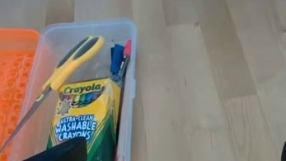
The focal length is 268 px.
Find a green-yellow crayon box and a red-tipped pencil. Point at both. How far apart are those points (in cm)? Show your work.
Green-yellow crayon box: at (85, 119), depth ≈ 29.1 cm
Red-tipped pencil: at (127, 48), depth ≈ 35.4 cm
Difference across the image ≈ 9.9 cm
Depth difference = 35.4 - 29.1 = 6.3 cm
Distance = √(difference across the image² + depth difference²) = √(9.9² + 6.3²) = 11.7 cm
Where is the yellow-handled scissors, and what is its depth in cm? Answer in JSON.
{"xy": [63, 69], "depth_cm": 33.9}
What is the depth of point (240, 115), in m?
0.317
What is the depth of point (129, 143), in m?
0.315
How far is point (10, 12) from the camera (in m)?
0.444
